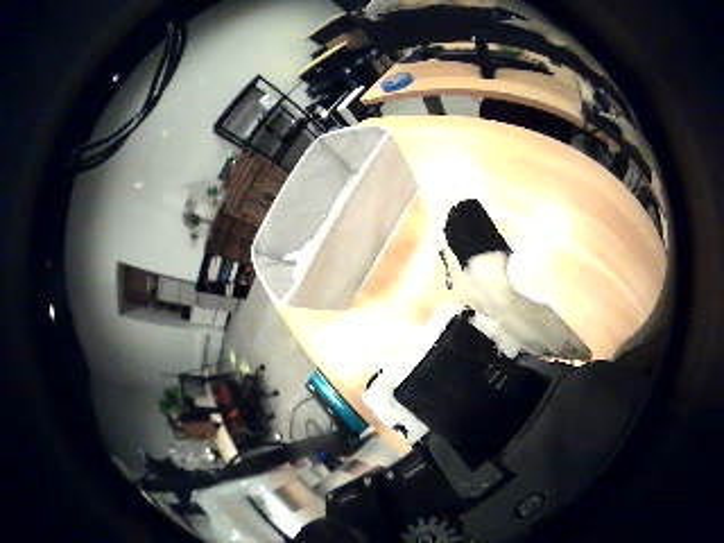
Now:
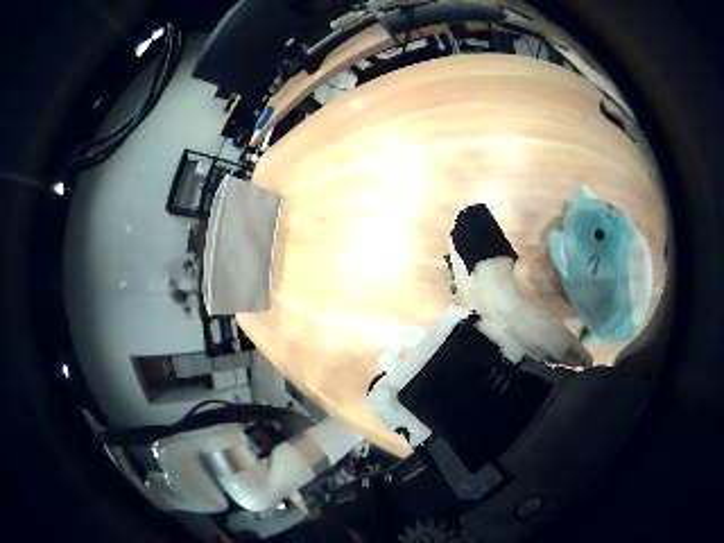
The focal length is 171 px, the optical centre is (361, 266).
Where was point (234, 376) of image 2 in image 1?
[213, 316]
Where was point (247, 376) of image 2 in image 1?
[226, 321]
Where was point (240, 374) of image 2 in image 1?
[221, 317]
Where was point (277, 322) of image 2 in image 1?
[354, 330]
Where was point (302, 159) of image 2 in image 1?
[460, 163]
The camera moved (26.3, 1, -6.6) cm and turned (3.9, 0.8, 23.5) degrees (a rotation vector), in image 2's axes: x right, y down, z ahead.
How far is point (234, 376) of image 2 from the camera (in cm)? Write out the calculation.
In image 1: (213, 316)
Lens distortion: too large to triangulate
Estimated depth ≈ 230.1 cm
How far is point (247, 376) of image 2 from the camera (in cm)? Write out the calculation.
In image 1: (226, 321)
Lens distortion: too large to triangulate
Estimated depth ≈ 251.9 cm
